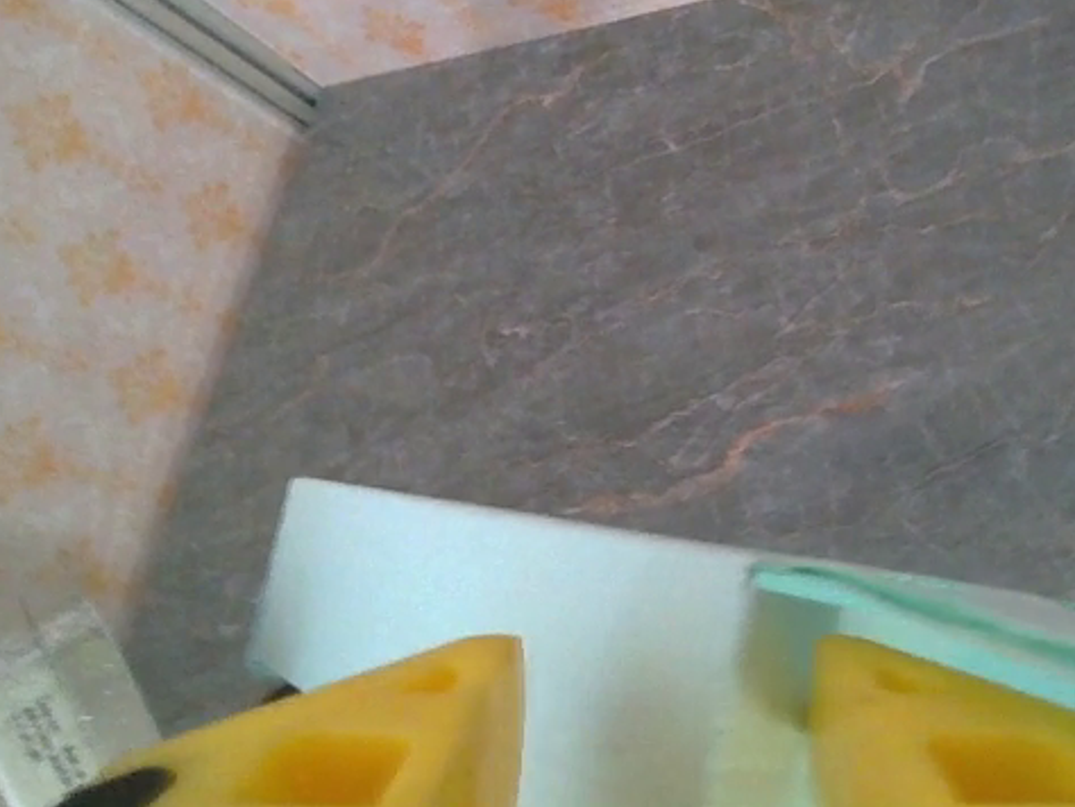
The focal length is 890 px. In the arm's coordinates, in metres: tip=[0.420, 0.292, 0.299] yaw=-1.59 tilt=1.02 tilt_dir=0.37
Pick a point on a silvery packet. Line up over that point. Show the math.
Silvery packet: pixel (23, 701)
Where the gripper would land: (673, 675)
Gap right in the picture ≈ -0.122 m
Gap up in the picture ≈ 0.002 m
Picture right, in the arm's axes = (cos(yaw), sin(yaw)) = (cos(-1.59), sin(-1.59)) = (-0.019, -1.000)
Picture up, in the arm's axes = (-sin(yaw), cos(yaw)) = (1.000, -0.019)
Move = gap right × picture right + gap up × picture up = -0.122 × (-0.019, -1.000) + 0.002 × (1.000, -0.019) = (0.004, 0.122) m
Goal = tip + move = (0.420, 0.292) + (0.004, 0.122) = (0.424, 0.414) m
Distance to move = √(0.004² + 0.122²) = 0.122 m
Lined up before the move (within 0.02 m)? 0.122 ≥ 0.02, so no
